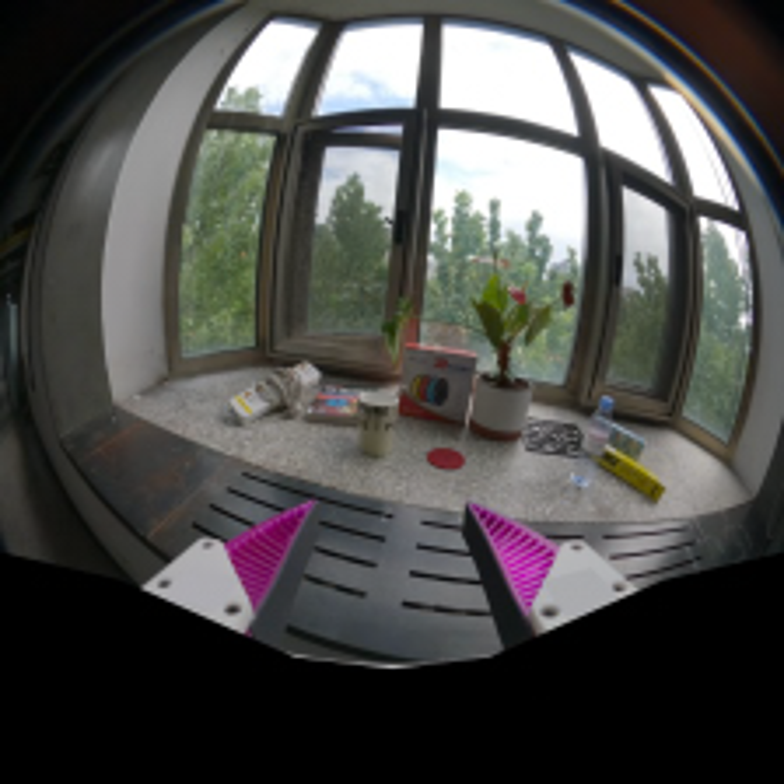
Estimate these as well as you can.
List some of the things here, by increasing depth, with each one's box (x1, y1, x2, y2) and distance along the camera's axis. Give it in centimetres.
white power strip: [144, 539, 256, 634]; 6.8 cm
white power strip: [528, 542, 637, 634]; 6.8 cm
clear plastic bottle: [570, 396, 612, 490]; 55.9 cm
small clear plastic object: [570, 455, 595, 490]; 59.7 cm
yellow box: [598, 448, 665, 500]; 65.1 cm
white cup: [357, 392, 399, 458]; 66.8 cm
red round coaster: [427, 448, 466, 469]; 70.0 cm
small colorful box: [609, 424, 648, 462]; 71.4 cm
potted plant: [382, 259, 574, 441]; 81.5 cm
white power strip: [228, 360, 322, 427]; 84.7 cm
red and white box: [399, 343, 476, 424]; 87.3 cm
small colorful box: [304, 385, 360, 424]; 89.2 cm

